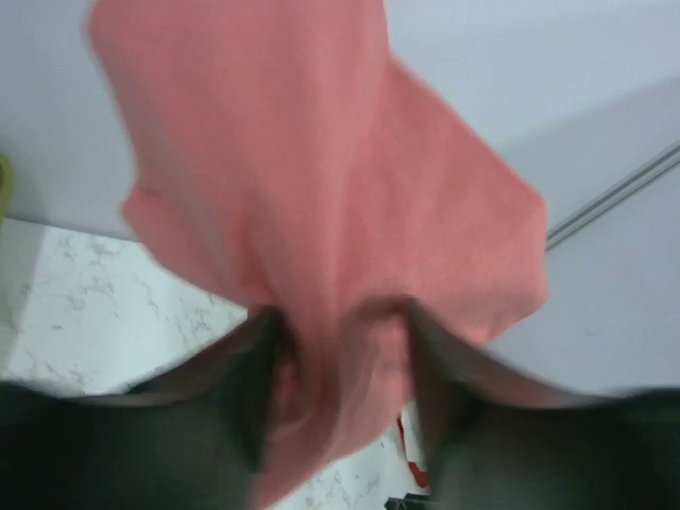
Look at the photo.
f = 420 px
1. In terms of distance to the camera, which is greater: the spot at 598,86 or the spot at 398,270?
spot at 598,86
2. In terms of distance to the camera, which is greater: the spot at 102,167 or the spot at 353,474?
spot at 353,474
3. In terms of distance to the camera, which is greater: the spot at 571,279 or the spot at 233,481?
spot at 571,279
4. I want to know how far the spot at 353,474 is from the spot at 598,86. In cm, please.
71.5
